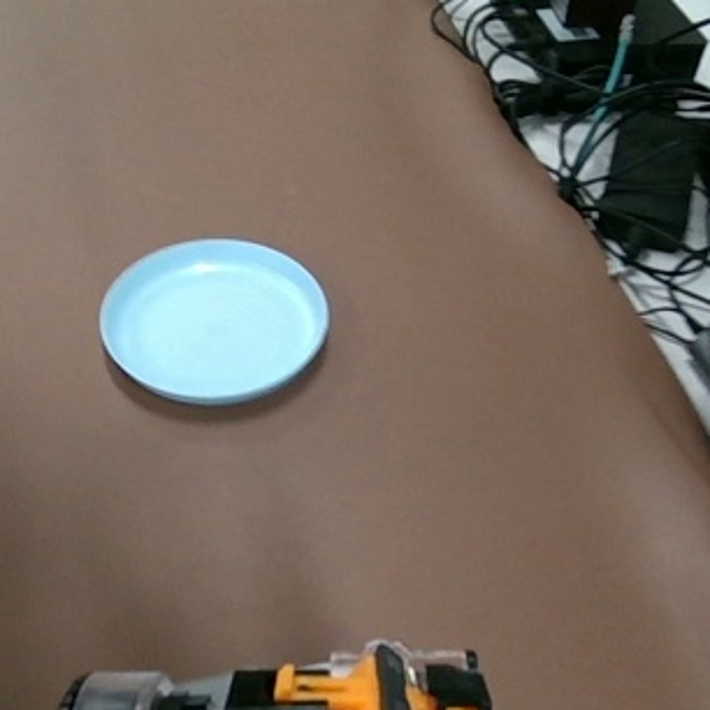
<question>Grasp planning: width of the plate?</question>
<answer>185 mm</answer>
